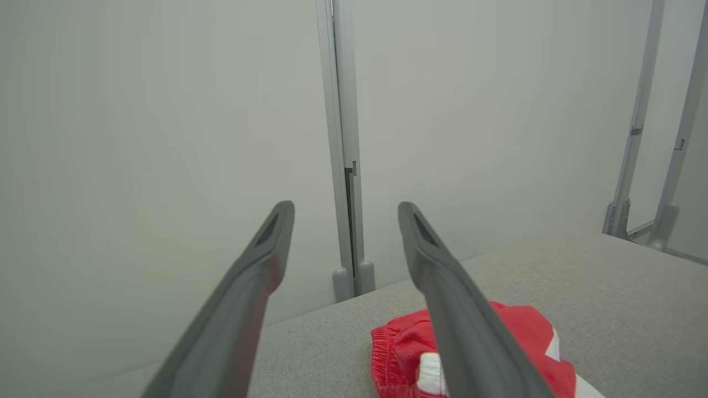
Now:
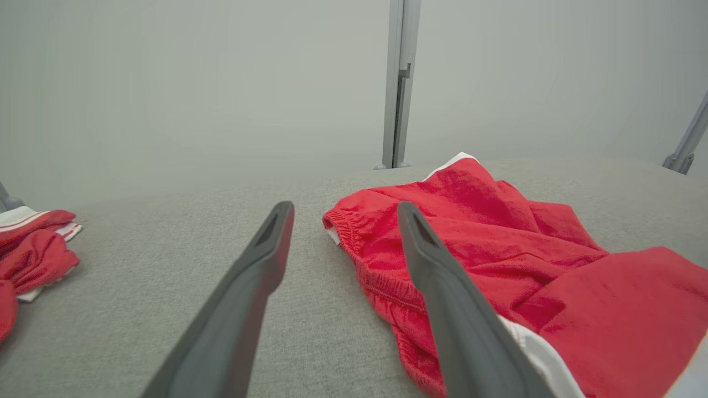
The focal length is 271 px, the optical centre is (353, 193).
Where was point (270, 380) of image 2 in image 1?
out of view
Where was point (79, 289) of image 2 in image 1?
out of view
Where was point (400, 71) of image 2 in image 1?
[346, 168]
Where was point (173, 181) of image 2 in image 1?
[72, 334]
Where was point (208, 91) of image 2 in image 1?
[114, 220]
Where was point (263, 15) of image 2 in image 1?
[181, 129]
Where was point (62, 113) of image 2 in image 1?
out of view
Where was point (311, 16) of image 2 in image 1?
[239, 125]
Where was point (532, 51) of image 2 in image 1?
[473, 134]
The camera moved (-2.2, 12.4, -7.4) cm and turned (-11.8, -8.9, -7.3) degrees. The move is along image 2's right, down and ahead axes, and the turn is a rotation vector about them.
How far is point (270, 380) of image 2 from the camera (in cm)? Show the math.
Same point in image 1: out of view, so can't triangulate
Depth ≈ 17.0 cm
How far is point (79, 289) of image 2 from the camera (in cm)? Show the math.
Same point in image 1: out of view, so can't triangulate
Depth ≈ 23.2 cm
